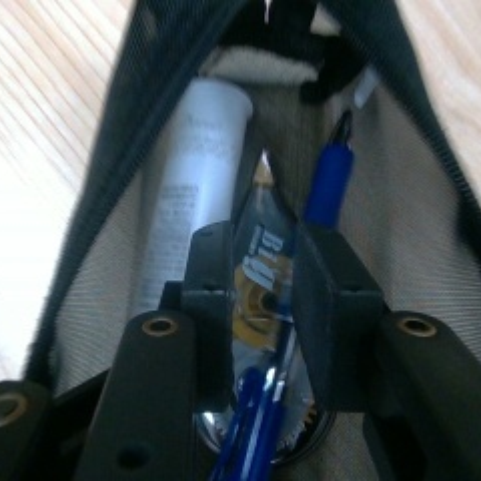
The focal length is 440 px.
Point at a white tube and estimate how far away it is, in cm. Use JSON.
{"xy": [191, 189], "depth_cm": 12.9}
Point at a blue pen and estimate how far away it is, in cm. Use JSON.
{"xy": [327, 175], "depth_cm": 14.3}
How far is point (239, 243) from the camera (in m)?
0.13
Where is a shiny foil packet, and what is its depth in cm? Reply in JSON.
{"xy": [257, 271], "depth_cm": 12.6}
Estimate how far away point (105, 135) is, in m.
0.09
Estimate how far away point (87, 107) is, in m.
0.17
